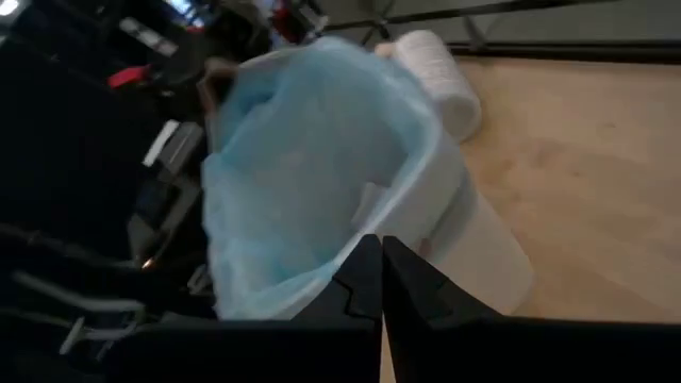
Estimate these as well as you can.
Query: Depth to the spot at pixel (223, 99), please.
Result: about 12.1 in
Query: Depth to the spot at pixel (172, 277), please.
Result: about 27.8 in
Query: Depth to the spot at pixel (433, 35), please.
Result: about 23.9 in
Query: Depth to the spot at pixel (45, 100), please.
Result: about 68.4 in
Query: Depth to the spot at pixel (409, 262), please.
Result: about 3.3 in
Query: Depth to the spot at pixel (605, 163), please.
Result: about 15.5 in
